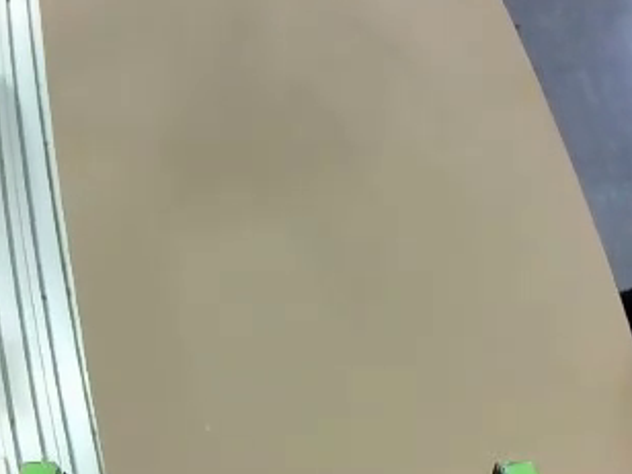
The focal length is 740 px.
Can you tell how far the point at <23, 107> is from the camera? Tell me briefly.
Roughly 91.9 cm.
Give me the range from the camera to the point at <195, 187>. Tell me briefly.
The depth is 77.0 cm.
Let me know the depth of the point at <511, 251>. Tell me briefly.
Somewhere near 82.0 cm.
